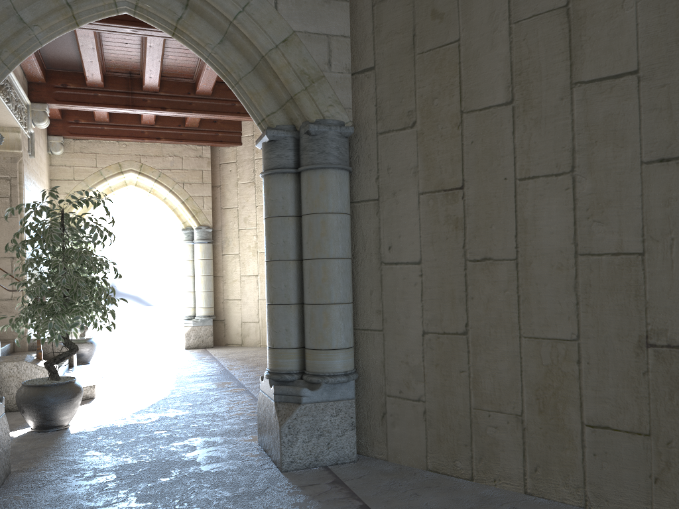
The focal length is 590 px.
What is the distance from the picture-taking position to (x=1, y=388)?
446 cm

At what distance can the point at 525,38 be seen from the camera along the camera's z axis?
2.49 metres

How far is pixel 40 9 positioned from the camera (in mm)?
2725

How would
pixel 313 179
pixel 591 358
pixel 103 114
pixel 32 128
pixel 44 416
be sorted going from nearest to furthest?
pixel 591 358 → pixel 313 179 → pixel 44 416 → pixel 32 128 → pixel 103 114

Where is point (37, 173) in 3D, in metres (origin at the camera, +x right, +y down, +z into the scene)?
(-3.50, -1.25, 6.82)

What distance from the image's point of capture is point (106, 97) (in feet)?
21.6

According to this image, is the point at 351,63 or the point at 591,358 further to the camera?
the point at 351,63

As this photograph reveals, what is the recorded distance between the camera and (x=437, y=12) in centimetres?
278

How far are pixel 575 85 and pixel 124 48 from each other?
498cm

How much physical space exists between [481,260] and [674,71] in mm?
1019

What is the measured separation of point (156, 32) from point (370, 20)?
2339mm

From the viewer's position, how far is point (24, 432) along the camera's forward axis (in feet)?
12.6

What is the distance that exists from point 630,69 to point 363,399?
196 centimetres

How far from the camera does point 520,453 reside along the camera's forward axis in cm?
254

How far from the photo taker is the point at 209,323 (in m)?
8.50

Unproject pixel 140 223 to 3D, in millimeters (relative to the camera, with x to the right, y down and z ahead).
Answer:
(-3388, -1001, 9988)

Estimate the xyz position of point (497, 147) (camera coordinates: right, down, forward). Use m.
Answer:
(0.70, -0.59, 2.59)

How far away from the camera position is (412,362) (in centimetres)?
292

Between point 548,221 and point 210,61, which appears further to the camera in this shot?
point 210,61

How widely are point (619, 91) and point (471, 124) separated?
63 cm

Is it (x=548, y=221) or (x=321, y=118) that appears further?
(x=321, y=118)

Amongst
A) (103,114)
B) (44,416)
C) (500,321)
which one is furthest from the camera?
(103,114)

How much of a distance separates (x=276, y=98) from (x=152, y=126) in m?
5.69
